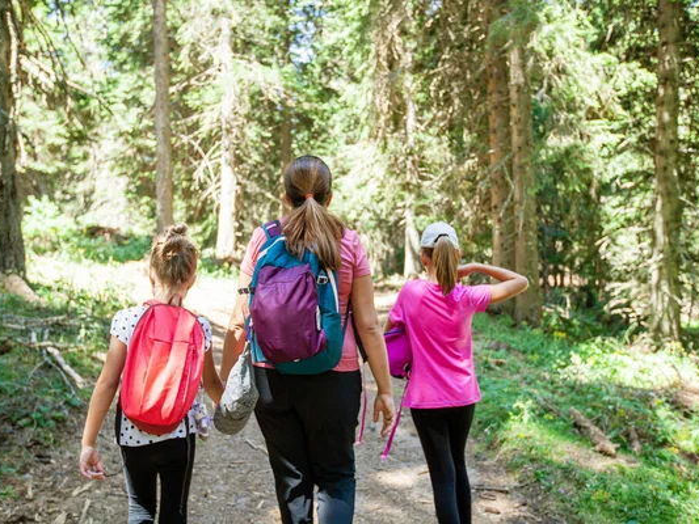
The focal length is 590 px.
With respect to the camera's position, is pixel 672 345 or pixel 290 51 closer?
pixel 672 345

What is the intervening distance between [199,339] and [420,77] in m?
12.5

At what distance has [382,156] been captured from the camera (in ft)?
49.3

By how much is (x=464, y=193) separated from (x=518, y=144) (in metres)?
2.45

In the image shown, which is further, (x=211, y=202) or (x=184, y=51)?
(x=211, y=202)

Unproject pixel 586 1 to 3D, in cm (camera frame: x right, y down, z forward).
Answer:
(473, -519, 1181)

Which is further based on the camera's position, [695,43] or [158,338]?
[695,43]

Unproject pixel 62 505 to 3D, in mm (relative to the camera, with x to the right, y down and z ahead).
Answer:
(-2018, 1709, 4058)

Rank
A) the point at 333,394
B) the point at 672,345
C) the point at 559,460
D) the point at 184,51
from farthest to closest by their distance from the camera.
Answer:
the point at 184,51
the point at 672,345
the point at 559,460
the point at 333,394

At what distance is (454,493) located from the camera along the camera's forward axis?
3.32 metres

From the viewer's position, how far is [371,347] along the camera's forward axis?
9.14ft

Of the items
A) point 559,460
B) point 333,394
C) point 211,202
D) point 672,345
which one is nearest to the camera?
point 333,394

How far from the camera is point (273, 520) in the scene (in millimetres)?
4407

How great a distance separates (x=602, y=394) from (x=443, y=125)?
7.70 m

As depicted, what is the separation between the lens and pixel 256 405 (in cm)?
272

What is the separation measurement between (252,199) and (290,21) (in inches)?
255

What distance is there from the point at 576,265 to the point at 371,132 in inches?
251

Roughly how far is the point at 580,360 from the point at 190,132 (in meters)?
16.4

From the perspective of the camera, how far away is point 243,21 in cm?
1824

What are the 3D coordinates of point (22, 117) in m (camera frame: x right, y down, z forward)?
(-9.96, -4.42, 17.58)

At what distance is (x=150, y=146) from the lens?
2008 centimetres

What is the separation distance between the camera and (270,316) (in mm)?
2484

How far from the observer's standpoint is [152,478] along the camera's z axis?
8.90 feet
